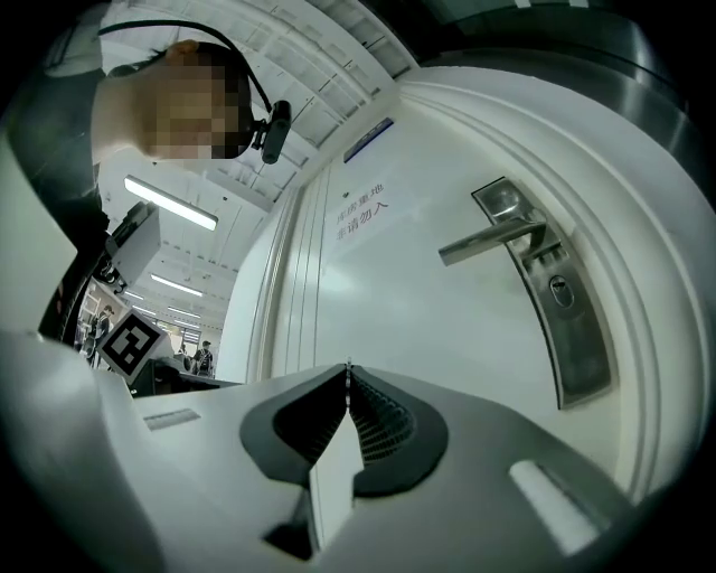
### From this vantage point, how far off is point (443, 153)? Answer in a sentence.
Relative to the camera, point (443, 153) sits at a depth of 0.311m.

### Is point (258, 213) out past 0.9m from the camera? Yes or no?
yes

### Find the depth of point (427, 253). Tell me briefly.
The photo places point (427, 253) at a depth of 0.275m.

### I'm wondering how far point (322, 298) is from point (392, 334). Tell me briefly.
Point (322, 298) lies at a distance from point (392, 334) of about 0.235m.

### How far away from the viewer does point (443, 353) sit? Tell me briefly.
The photo places point (443, 353) at a depth of 0.207m.

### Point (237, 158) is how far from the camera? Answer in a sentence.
From where the picture was taken, point (237, 158) is about 1.151m away.

